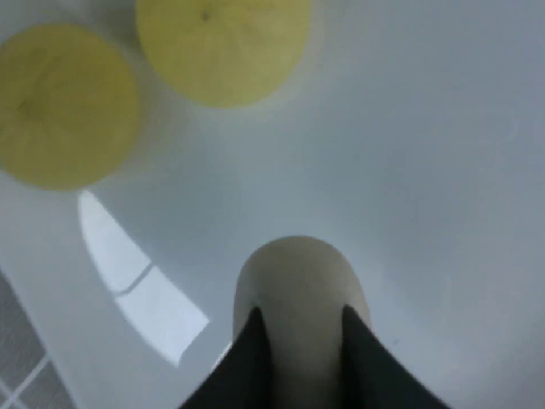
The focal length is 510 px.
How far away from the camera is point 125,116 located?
0.18 m

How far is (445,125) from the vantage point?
18.3 centimetres

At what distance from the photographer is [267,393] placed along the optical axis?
3.43 inches

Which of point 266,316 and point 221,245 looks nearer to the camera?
point 266,316

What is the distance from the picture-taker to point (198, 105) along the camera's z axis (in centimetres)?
20.2

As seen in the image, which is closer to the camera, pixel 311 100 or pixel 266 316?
pixel 266 316

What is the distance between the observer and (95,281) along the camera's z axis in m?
0.22

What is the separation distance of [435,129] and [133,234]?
0.13 metres

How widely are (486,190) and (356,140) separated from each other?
0.05 meters

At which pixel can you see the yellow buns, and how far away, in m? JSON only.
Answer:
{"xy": [56, 104], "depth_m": 0.173}

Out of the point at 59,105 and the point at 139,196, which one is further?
the point at 139,196

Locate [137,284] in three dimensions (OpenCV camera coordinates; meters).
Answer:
(-0.057, 0.034, 0.216)

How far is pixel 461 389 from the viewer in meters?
0.19

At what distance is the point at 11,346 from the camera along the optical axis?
238mm

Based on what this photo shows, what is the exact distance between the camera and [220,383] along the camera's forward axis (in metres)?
0.08

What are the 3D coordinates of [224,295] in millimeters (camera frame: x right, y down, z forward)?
(-19, 37, 208)

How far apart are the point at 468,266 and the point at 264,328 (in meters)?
0.11

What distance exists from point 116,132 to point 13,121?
3.3 cm
